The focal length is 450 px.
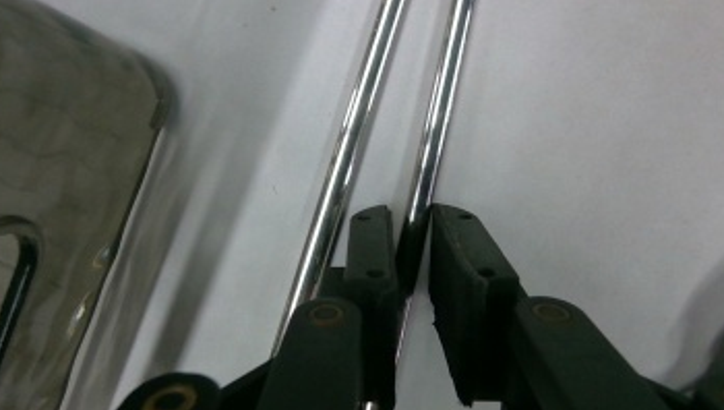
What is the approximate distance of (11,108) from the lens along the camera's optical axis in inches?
2.54

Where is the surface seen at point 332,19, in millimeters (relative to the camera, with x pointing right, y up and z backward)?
(-7, 43, -105)

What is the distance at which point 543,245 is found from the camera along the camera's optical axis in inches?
4.20

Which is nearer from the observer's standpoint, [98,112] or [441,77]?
[98,112]

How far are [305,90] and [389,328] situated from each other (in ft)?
0.201

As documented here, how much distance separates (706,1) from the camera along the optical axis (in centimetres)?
9.9

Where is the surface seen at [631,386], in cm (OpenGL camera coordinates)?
(3.3, -2.2, -5.3)

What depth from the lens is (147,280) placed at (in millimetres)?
113

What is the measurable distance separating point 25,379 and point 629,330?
136 millimetres

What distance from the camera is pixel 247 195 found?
4.33 inches

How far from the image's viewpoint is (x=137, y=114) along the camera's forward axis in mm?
97

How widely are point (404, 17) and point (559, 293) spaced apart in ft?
0.247

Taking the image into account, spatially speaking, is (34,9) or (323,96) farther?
(323,96)

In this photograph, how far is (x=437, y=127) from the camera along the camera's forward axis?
10.6 centimetres

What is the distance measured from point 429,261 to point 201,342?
63 mm

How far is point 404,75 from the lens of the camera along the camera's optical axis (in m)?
0.105

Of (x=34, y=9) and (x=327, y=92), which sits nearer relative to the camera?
(x=34, y=9)

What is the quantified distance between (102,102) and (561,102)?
0.096m

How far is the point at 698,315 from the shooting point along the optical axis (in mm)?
106

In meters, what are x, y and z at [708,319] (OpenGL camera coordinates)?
(0.085, -0.028, -0.106)

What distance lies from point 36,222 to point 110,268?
0.035 metres
